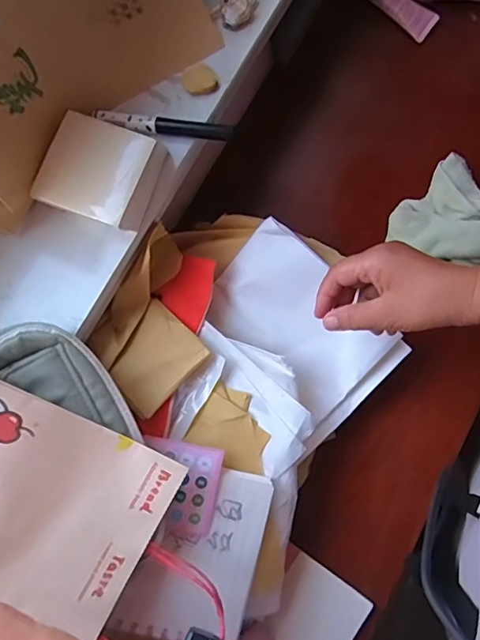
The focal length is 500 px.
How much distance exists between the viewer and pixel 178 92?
475mm

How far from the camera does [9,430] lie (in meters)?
0.39

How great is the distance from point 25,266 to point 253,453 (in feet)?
0.84

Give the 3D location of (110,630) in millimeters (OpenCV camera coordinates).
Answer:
(-103, 258, 434)

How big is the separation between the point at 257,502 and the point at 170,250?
9.84 inches

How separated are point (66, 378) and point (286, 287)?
21.1 centimetres

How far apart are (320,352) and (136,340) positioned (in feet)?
0.57

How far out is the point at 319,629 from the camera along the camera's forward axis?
469mm

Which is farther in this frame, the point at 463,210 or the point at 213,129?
the point at 463,210

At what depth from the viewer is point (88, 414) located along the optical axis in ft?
1.36

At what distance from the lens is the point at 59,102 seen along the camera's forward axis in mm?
444

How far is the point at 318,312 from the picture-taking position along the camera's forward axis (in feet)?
1.38

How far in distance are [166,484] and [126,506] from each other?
0.03 metres

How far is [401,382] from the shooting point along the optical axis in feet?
1.65

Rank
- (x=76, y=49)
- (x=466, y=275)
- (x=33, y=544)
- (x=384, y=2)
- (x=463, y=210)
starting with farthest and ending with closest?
1. (x=384, y=2)
2. (x=463, y=210)
3. (x=76, y=49)
4. (x=33, y=544)
5. (x=466, y=275)

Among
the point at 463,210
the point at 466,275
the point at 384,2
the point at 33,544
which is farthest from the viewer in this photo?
the point at 384,2

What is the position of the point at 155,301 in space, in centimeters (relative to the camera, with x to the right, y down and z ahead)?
(-7.6, -1.6, 49.8)

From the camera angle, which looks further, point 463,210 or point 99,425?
point 463,210

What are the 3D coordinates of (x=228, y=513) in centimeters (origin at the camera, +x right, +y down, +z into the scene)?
(-0.6, 16.7, 43.7)

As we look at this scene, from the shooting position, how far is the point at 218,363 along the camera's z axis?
466 mm

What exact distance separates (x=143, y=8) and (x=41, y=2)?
0.279 feet

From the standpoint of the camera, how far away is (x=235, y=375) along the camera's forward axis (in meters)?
0.47
